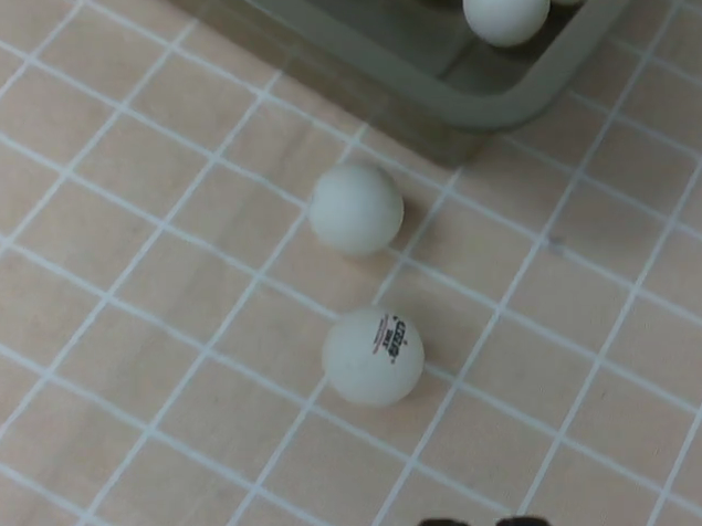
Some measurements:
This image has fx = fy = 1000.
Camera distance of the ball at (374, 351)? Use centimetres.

38.9 cm

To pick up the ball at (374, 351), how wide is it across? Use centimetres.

4.0 cm

